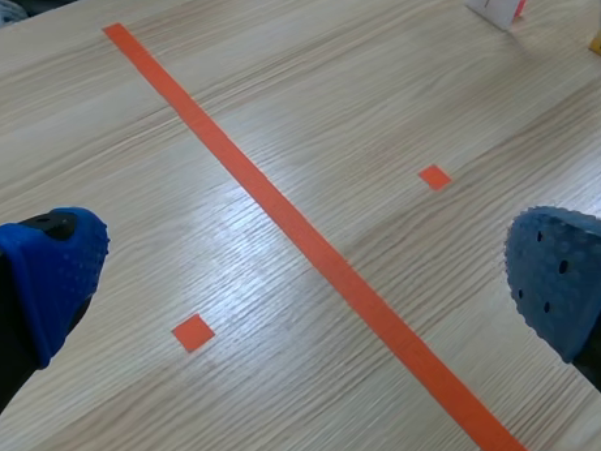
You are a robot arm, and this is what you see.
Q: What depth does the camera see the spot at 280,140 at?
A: The camera is 420mm from the spot at 280,140.
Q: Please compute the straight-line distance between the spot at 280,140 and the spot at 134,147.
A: Straight line: 119mm.
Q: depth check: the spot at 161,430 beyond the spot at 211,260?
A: no
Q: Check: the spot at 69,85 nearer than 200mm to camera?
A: no
